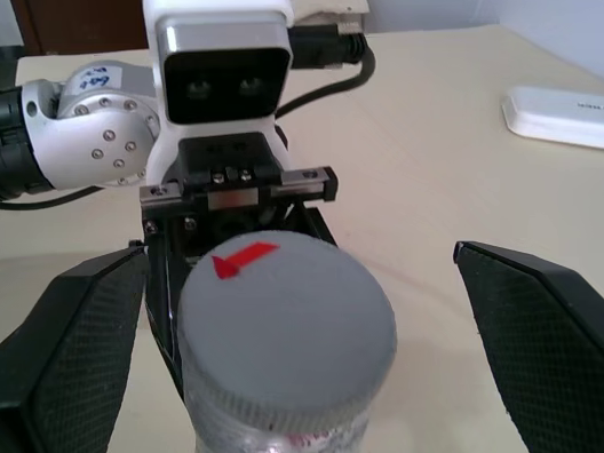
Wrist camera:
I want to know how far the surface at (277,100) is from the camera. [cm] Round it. It's 16 cm away.
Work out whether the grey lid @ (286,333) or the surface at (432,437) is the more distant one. I'd go with the surface at (432,437).
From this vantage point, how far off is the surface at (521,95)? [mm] Depth: 581 mm.
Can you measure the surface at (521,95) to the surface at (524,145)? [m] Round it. Straight line: 0.08 m.
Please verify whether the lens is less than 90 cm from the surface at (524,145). Yes.
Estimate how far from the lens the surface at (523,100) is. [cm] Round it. The depth is 57 cm.
